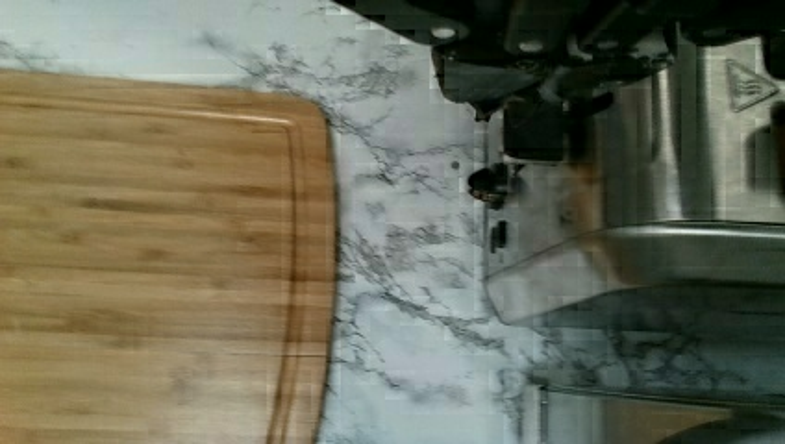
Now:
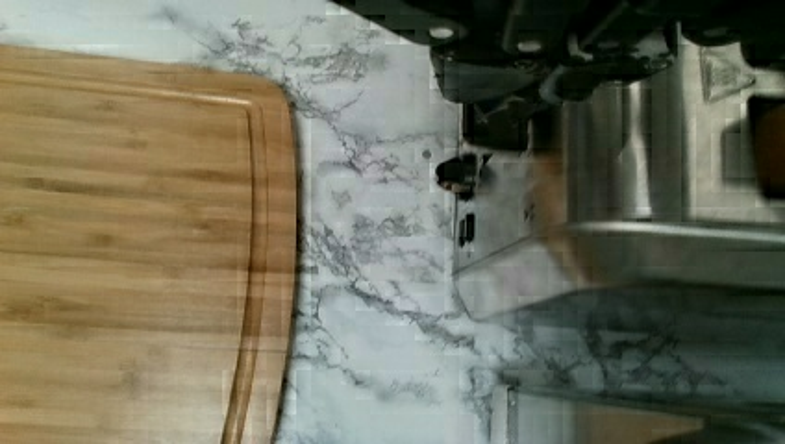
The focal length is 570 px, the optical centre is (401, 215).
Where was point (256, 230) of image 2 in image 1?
[297, 241]
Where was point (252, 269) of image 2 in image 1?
[294, 278]
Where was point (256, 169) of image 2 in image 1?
[296, 183]
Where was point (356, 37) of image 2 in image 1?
[386, 56]
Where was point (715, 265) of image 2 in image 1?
[743, 263]
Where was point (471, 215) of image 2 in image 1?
[503, 222]
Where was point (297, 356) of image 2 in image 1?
[335, 360]
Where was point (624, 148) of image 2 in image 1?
[656, 157]
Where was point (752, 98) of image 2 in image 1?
[776, 107]
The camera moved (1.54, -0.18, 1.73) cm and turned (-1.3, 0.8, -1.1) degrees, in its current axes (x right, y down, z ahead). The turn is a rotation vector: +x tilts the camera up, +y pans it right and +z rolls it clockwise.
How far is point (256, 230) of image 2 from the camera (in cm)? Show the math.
Match in image 1: (297, 241)
Lens distortion: small
Corrected for the turn = (297, 241) rotated by (1.3, -0.8, 1.1) degrees = (288, 226)
Shift in x = 288 − 256 = 32 px
Pixels from centre = 288 − 401 = -113 px
Depth = (focal length × move right − pixels from centre × move ahead) ÷ shift = (570 × 1.54 − (-113) × 1.73) ÷ 32 = (877.8 − (-195.49)) ÷ 32 = 1073.29 ÷ 32 = 33.5 cm
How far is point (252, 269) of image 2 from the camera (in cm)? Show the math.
Match in image 1: (294, 278)
Lens distortion: small
Corrected for the turn = (294, 278) rotated by (1.3, -0.8, 1.1) degrees = (285, 263)
Shift in x = 285 − 252 = 33 px
Pixels from centre = 285 − 401 = -116 px
Depth = (focal length × move right − pixels from centre × move ahead) ÷ shift = (570 × 1.54 − (-116) × 1.73) ÷ 33 = (877.8 − (-200.68)) ÷ 33 = 1078.48 ÷ 33 = 32.7 cm
